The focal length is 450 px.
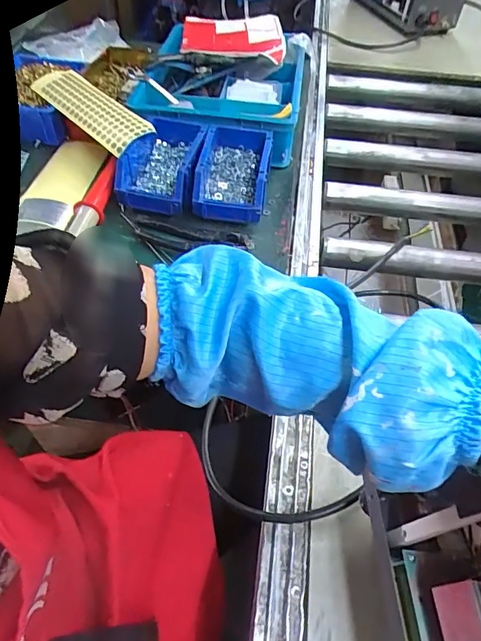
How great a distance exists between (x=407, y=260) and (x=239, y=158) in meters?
0.318

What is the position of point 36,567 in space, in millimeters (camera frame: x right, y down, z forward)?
(-115, 139, 252)

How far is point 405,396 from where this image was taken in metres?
0.223

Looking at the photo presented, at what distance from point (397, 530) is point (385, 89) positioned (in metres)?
1.058

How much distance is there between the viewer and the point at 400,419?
0.220 metres

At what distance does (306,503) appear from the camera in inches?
17.80

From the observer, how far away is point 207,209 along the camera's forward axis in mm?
651

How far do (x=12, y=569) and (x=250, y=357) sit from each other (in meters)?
0.201

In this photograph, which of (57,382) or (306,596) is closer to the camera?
(57,382)

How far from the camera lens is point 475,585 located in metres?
0.294

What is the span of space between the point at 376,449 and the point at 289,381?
6.6 centimetres

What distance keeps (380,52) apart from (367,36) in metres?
0.060

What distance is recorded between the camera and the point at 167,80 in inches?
34.35

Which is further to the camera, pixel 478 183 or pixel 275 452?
pixel 478 183

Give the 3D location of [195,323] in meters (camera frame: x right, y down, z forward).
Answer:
(-0.027, 0.002, 0.268)

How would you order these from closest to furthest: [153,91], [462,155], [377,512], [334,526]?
[377,512] < [334,526] < [153,91] < [462,155]

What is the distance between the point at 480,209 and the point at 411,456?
717 millimetres

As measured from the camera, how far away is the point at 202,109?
0.737 metres

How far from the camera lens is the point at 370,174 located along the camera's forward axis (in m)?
0.952

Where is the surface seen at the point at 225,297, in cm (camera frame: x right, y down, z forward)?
(-1.0, -1.4, 28.7)

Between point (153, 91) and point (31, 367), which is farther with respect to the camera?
point (153, 91)

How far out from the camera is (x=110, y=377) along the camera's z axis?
28.3cm

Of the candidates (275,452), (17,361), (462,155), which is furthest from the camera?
(462,155)
